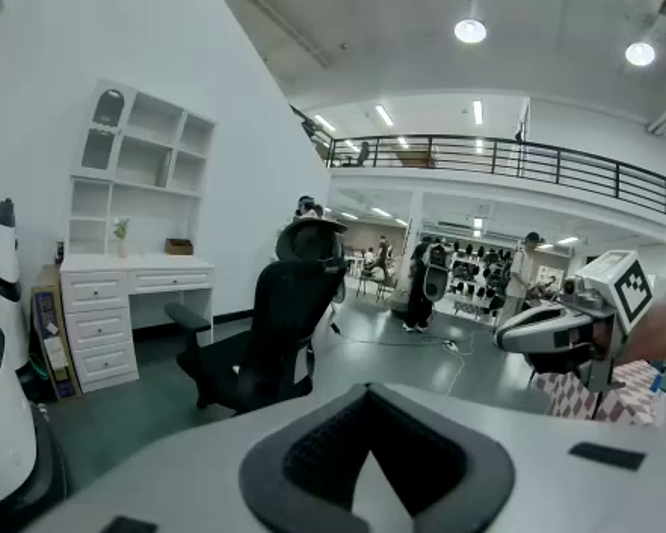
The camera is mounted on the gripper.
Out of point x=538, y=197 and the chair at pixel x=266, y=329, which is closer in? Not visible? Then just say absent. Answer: The chair at pixel x=266, y=329 is closer.
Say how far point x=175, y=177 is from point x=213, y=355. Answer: roughly 1.54 m
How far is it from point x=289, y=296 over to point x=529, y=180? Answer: About 4.87 m apart.
